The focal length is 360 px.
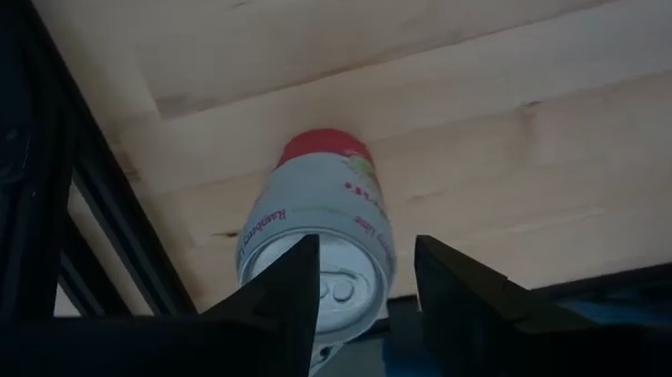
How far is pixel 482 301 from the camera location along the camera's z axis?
0.218 feet

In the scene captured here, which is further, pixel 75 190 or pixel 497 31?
pixel 75 190

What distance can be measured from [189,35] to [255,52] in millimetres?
38

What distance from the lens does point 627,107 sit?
0.218 meters

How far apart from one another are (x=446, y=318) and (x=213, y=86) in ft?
0.628

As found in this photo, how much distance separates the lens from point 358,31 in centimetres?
20.4

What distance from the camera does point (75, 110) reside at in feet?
0.704

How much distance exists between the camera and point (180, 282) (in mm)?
274

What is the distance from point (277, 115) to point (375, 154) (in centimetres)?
6.7

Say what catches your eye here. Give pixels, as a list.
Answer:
- red-topped can [326, 250]

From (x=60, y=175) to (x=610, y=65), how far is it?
1.048 feet

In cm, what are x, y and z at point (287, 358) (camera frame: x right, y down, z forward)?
(-0.9, 3.0, 6.3)

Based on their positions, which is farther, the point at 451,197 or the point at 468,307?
the point at 451,197

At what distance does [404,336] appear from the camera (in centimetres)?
28.4

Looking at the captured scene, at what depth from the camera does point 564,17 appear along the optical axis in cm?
19.8

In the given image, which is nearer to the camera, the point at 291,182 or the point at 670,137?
the point at 291,182

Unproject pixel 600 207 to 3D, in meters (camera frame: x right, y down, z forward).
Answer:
(0.185, 0.014, 0.245)

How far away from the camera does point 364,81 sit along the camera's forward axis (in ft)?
0.705
